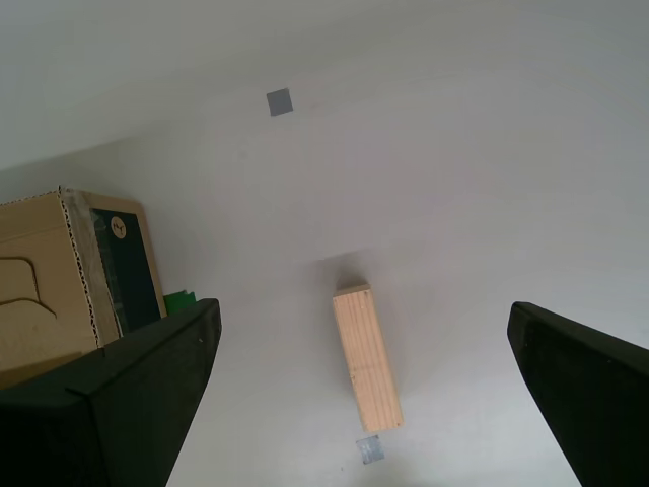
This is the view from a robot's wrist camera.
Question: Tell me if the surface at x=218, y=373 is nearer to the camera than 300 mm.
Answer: no

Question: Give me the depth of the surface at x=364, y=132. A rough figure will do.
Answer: I'd say 412 mm.

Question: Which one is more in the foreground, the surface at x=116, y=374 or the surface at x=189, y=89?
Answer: the surface at x=116, y=374

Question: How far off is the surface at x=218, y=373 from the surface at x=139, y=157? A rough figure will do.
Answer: Estimated: 249 mm.

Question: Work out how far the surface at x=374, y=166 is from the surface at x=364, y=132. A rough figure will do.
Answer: My estimate is 37 mm.

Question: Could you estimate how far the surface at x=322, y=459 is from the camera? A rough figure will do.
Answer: The surface at x=322, y=459 sits about 420 mm away.

